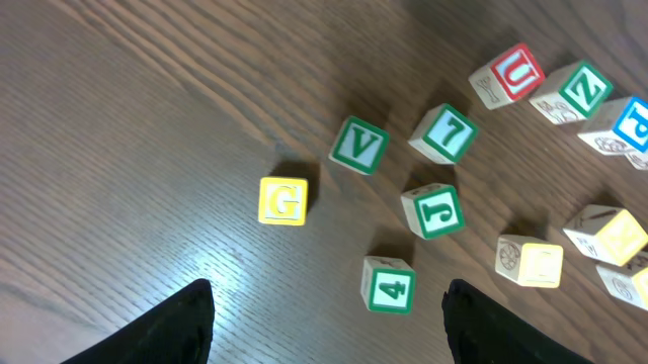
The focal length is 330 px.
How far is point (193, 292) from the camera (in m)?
0.084
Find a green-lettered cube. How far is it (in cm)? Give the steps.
Pixel: (388, 286)
Opposite edges: (385, 311), (390, 258)
Size in the image = sqrt((390 - 385)**2 + (311 - 258)**2) = 53 px
Actual size ~ 3.6 cm
Distance from the camera = focal length * actual size / size in the image = 330 * 3.6 / 53 = 22.4 cm
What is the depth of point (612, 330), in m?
0.264
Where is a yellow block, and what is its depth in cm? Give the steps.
Pixel: (285, 191)
Opposite edges: (259, 199), (305, 202)
Size in the image = sqrt((305 - 259)**2 + (202 - 199)**2) = 46 px
Actual size ~ 3.0 cm
Distance from the camera = focal length * actual size / size in the image = 330 * 3.0 / 46 = 21.5 cm
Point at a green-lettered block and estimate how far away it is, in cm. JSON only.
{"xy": [430, 202], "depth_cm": 22.0}
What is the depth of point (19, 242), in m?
0.236
